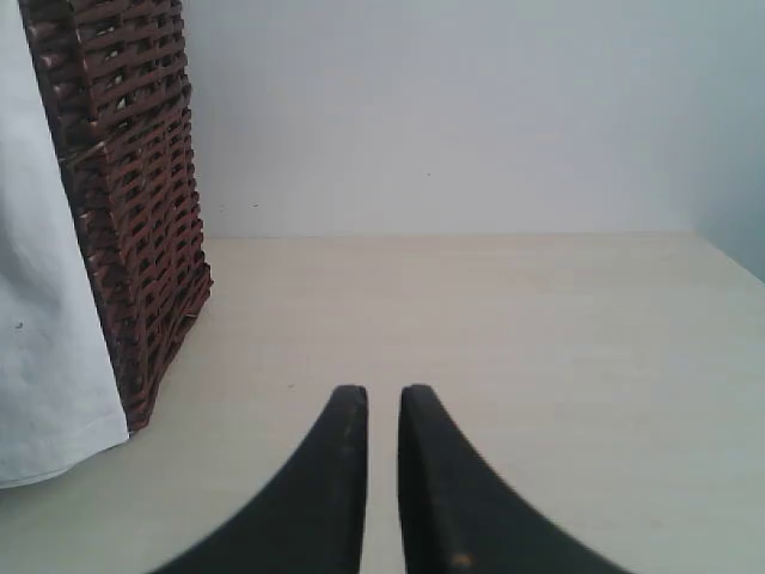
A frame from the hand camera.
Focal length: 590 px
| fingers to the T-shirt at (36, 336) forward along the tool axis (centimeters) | 17.5 |
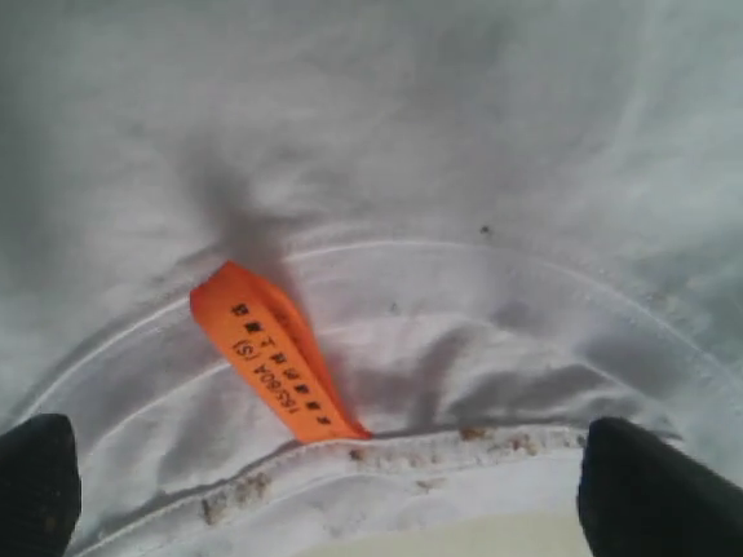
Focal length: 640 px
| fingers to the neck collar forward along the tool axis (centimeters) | 1.8 |
